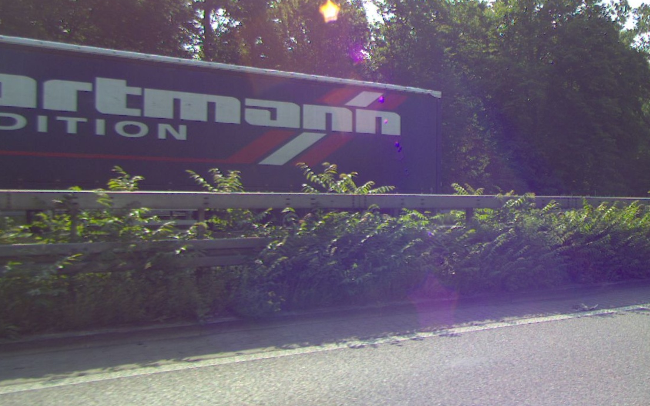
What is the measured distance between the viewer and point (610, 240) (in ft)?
28.5

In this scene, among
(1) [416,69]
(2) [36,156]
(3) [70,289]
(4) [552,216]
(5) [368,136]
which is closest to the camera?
(3) [70,289]

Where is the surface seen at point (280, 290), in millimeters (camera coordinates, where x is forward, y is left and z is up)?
(6709, 474, -945)

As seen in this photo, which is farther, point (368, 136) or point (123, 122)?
point (368, 136)

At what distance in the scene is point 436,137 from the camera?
52.2 feet

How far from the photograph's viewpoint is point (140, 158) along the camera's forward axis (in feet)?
42.9

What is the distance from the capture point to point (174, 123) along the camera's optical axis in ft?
43.6

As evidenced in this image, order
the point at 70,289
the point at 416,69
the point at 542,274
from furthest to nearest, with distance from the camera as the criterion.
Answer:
1. the point at 416,69
2. the point at 542,274
3. the point at 70,289

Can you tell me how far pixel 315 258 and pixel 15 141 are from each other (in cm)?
801

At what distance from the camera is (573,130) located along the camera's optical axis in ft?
137

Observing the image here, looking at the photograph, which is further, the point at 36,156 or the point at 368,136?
the point at 368,136

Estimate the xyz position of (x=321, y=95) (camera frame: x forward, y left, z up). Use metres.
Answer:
(14.57, 0.06, 2.59)

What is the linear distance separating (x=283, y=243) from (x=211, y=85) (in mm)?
7488

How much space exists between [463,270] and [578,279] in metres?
1.97

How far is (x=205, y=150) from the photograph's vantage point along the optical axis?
44.6ft

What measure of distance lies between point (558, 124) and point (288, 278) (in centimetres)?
4285

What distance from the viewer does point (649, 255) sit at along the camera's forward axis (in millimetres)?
8887

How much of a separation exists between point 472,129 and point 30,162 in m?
10.8

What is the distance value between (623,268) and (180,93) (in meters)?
9.75

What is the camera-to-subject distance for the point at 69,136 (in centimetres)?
1252

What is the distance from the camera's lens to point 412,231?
25.7ft

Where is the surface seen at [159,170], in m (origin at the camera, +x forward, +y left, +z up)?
(13.23, 3.51, 0.69)

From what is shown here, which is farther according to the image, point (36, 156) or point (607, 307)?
point (36, 156)
